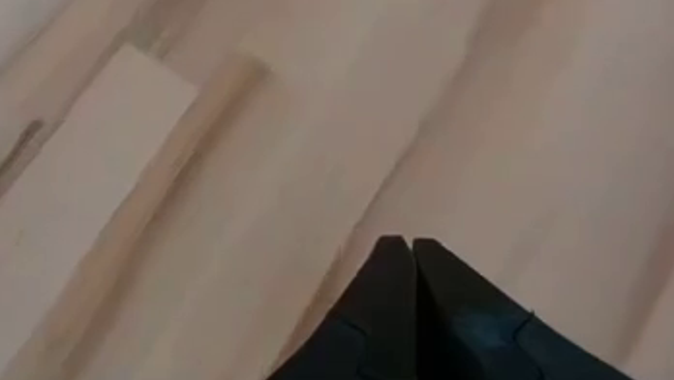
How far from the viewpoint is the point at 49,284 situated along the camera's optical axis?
27.3 centimetres

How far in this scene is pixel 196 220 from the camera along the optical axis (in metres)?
0.280

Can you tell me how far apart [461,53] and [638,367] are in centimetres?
16.8

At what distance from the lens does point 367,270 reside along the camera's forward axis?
89 millimetres

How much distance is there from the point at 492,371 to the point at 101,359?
9.56 inches

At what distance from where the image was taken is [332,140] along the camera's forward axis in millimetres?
289

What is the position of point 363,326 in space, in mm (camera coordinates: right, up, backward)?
(3, -16, -72)

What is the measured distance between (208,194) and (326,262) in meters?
0.061

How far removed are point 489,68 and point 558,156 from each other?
53 millimetres

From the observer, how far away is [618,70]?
0.303 metres

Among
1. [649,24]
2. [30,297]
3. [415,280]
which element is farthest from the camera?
[649,24]

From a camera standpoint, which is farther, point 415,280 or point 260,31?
point 260,31

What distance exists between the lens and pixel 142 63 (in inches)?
11.29

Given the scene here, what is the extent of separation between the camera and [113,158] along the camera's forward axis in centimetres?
28.1

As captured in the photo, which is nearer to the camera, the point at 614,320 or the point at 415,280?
the point at 415,280

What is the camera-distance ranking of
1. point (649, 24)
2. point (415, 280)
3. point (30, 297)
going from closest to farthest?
point (415, 280) → point (30, 297) → point (649, 24)

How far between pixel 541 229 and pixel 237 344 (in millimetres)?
147

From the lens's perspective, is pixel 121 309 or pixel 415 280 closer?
pixel 415 280

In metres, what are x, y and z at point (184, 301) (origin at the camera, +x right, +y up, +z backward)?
(-0.066, -0.048, -0.276)

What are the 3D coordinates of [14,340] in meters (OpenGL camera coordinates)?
(-0.135, -0.063, -0.269)

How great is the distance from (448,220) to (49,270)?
176 millimetres

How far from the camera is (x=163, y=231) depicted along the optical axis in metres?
0.279

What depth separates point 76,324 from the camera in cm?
27.2
